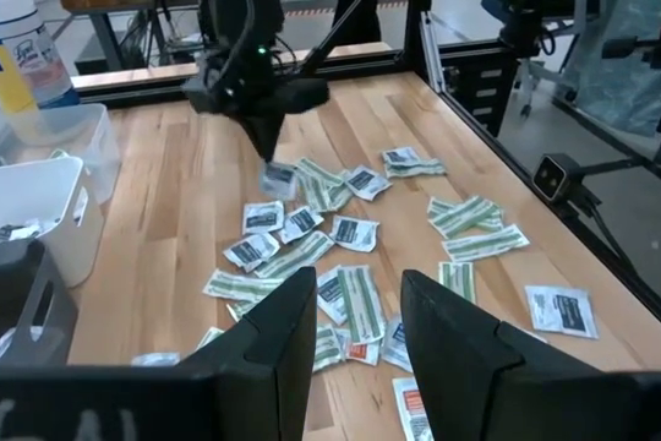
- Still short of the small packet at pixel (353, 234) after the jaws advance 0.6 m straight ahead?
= No.
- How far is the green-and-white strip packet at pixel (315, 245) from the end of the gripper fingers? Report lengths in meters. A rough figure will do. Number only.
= 0.34
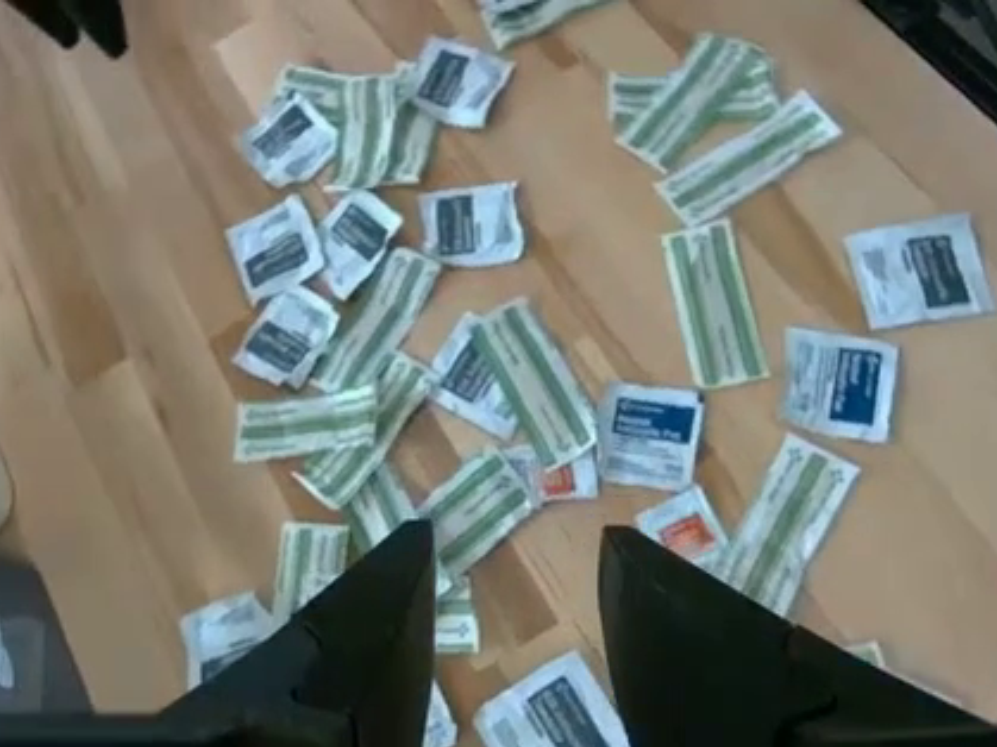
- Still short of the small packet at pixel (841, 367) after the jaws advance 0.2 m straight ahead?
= Yes.
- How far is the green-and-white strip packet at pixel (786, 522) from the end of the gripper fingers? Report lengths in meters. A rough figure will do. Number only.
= 0.27
